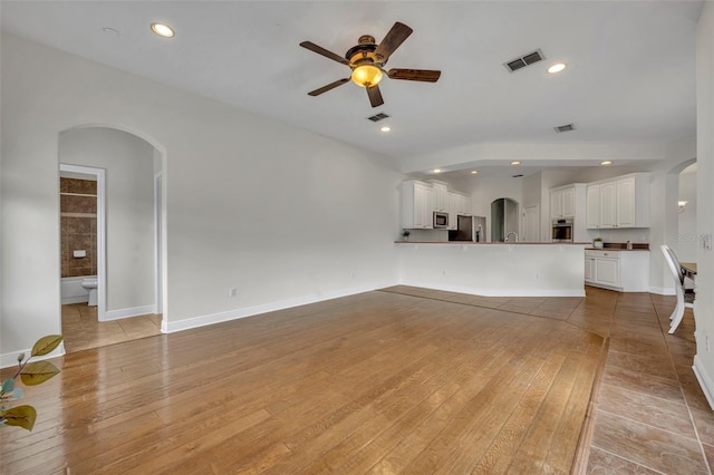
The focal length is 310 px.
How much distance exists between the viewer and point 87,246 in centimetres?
586

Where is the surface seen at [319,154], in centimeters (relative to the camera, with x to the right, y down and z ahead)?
(-66, -147, 540)

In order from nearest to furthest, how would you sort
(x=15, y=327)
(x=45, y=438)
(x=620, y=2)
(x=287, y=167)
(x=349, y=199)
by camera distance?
(x=45, y=438) → (x=620, y=2) → (x=15, y=327) → (x=287, y=167) → (x=349, y=199)

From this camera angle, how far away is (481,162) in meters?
5.98

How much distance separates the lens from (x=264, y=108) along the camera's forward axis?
431 centimetres

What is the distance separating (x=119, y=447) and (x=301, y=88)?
366 cm

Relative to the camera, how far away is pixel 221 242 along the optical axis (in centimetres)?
413

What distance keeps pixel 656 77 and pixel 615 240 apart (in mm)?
4632

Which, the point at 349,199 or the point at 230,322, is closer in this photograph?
the point at 230,322

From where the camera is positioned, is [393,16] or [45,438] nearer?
[45,438]

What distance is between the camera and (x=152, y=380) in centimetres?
254

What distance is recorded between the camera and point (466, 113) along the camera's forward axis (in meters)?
4.38

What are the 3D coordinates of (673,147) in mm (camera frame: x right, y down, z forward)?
(5822, -1653, 5625)

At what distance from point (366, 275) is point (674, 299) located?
18.2ft

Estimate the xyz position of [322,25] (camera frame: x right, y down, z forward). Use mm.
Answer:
(-290, -1811, 2604)

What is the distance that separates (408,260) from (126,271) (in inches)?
207

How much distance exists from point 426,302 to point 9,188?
521cm

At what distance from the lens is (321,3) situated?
2383mm

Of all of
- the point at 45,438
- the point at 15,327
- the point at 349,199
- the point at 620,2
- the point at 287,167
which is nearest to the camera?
the point at 45,438

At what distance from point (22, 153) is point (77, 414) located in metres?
2.43

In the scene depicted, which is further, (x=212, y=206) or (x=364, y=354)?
(x=212, y=206)

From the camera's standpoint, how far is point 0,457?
5.53 ft

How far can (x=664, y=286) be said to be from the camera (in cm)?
588
